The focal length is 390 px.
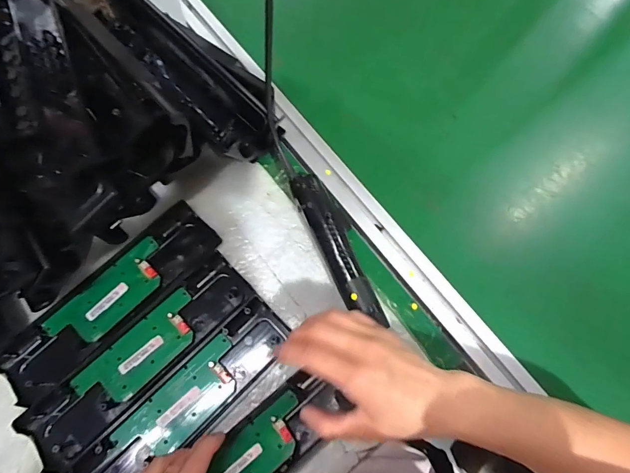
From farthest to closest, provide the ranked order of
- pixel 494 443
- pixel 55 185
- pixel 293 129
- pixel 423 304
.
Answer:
pixel 293 129 > pixel 423 304 > pixel 55 185 > pixel 494 443

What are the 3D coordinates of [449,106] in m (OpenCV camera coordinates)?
(0.200, -0.192, 0.567)

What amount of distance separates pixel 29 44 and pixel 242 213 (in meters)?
0.261

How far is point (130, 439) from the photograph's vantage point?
0.382 m

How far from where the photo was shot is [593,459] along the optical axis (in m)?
0.284

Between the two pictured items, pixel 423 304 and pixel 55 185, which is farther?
pixel 423 304

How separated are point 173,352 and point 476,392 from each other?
0.968 feet

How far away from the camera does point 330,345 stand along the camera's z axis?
30.9 cm

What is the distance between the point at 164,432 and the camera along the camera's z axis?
383 mm

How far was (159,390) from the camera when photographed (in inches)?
15.64

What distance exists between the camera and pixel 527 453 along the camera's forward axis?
0.290 metres

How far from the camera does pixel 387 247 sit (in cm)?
47.4

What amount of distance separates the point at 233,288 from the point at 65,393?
18.9 cm

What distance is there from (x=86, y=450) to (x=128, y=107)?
12.78 inches

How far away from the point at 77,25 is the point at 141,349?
0.330 m

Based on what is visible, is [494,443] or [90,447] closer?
[494,443]

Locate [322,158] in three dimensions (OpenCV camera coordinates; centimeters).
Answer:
(1.1, -10.2, 50.8)

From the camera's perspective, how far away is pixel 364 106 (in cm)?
57.0

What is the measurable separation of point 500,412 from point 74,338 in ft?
1.359

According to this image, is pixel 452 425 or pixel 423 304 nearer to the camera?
pixel 452 425

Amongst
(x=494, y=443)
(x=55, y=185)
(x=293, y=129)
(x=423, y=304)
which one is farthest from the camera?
(x=293, y=129)

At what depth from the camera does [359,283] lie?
1.378 feet

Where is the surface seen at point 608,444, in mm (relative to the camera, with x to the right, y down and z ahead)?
(222, 157, 287)
